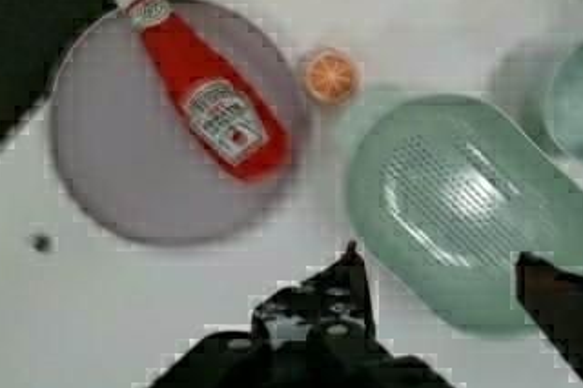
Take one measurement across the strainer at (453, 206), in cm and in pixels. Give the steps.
Real size ~ 17.9 cm
Edges: (389, 271), (523, 137)
Size in pixels = sqrt((523 - 389)**2 + (271 - 137)**2) = 190 px
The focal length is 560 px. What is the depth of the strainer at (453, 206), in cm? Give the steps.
Distance = focal length * real size / size in pixels = 560 * 17.9 / 190 = 52.8 cm
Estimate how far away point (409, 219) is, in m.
0.545
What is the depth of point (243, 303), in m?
0.582
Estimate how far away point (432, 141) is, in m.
0.547
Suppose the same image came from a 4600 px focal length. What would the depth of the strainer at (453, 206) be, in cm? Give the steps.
Distance = focal length * real size / size in pixels = 4600 * 17.9 / 190 = 433.4 cm
